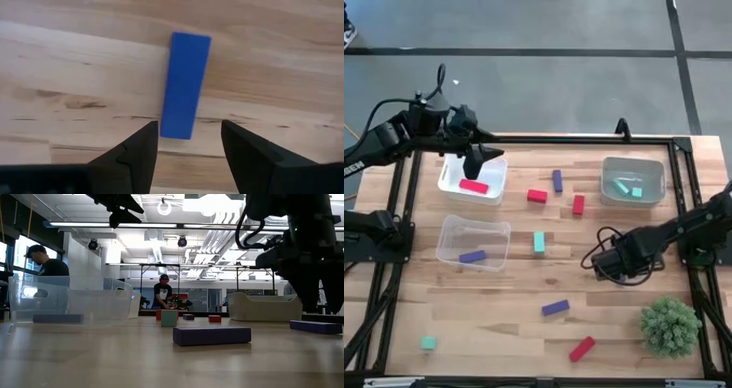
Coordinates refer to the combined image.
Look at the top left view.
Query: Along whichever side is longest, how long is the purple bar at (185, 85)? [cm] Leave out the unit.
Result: 8.3
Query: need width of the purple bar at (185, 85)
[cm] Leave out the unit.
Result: 2.6
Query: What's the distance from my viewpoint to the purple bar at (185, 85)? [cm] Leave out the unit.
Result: 13.0
